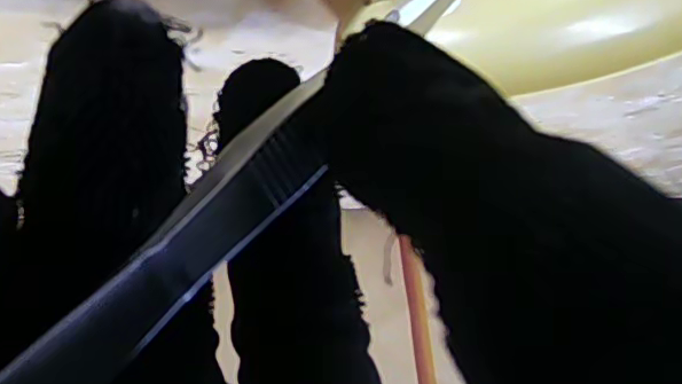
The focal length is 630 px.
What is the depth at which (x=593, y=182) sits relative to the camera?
7.1 cm

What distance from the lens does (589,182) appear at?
0.071 metres

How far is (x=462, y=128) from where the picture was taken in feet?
0.256

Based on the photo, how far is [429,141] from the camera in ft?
0.259

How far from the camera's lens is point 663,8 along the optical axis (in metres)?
0.161

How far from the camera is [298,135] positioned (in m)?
0.098

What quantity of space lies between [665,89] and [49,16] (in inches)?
10.14

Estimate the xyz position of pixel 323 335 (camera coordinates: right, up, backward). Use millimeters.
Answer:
(-4, -25, -114)

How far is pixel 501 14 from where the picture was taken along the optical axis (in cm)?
15.1

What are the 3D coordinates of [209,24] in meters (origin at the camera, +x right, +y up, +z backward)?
(-0.034, 0.043, -0.156)

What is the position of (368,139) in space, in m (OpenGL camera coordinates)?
(0.003, 0.007, -0.086)

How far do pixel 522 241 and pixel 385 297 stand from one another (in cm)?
36.8

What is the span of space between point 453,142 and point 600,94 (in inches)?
9.04

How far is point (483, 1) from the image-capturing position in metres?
0.145

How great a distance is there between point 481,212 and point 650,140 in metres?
0.349

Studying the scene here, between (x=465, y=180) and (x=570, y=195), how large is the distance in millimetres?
10

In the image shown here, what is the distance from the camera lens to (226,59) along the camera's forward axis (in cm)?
17.6
